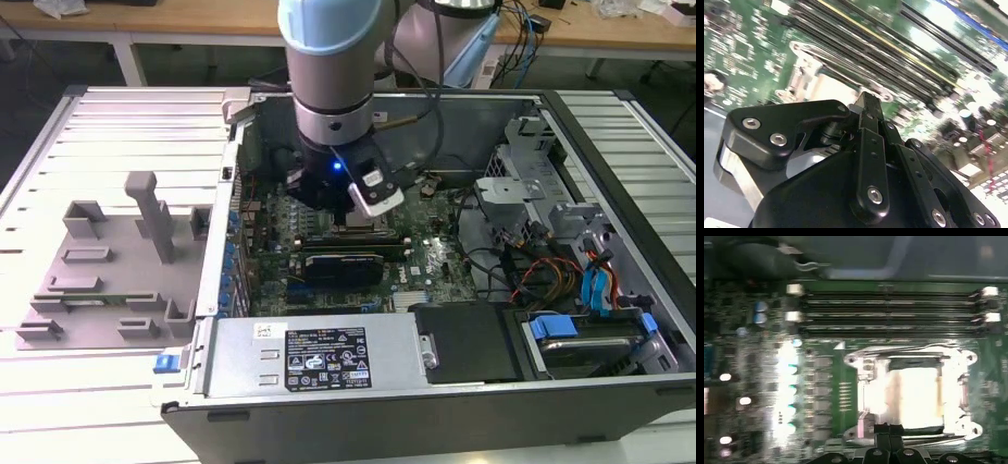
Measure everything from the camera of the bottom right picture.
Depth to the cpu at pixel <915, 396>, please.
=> 18.4 centimetres
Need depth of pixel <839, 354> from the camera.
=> 19.5 centimetres
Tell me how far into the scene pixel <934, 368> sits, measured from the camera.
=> 18.8 centimetres
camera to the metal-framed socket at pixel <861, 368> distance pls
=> 19.0 centimetres
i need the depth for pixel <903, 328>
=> 19.6 centimetres
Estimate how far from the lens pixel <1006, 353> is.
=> 19.6 centimetres
